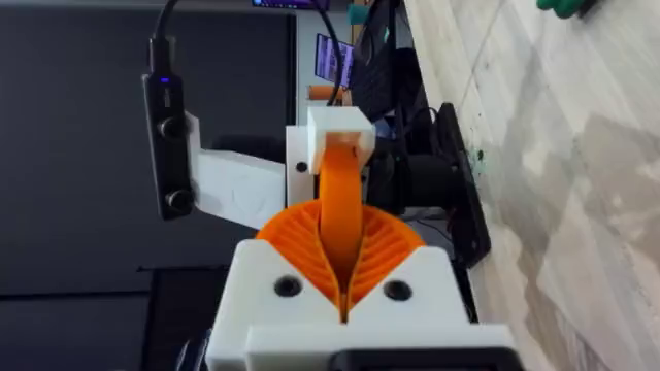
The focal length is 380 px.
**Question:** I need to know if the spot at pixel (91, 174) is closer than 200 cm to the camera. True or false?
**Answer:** true

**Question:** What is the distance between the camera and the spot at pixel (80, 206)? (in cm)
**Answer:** The spot at pixel (80, 206) sits about 155.8 cm away.

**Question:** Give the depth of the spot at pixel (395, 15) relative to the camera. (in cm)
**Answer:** About 73.6 cm from the camera.

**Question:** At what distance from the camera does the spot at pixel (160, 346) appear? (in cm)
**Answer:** Around 137.0 cm.

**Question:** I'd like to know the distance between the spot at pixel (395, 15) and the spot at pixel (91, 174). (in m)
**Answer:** I get 1.452 m.

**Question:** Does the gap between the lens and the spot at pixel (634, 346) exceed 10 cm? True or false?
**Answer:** true

